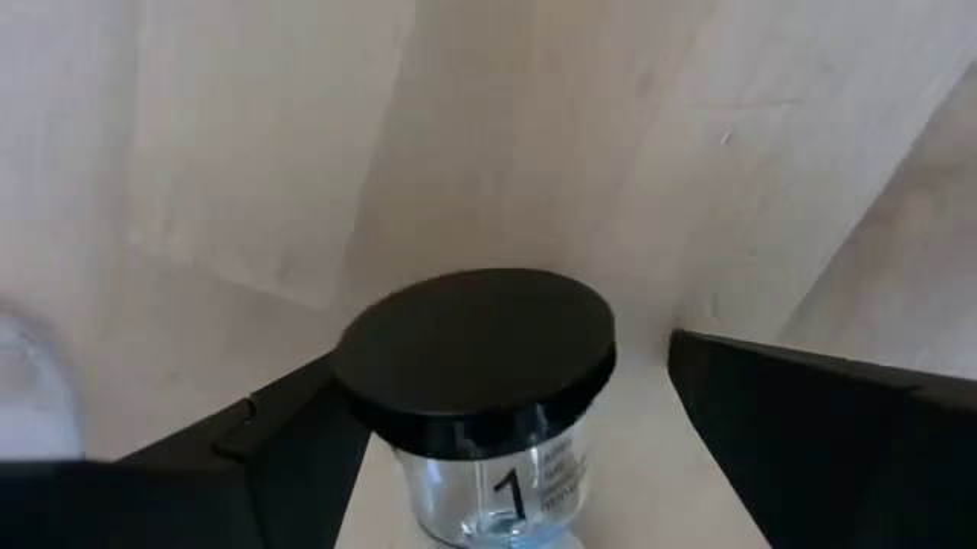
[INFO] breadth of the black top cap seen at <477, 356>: 44 millimeters.
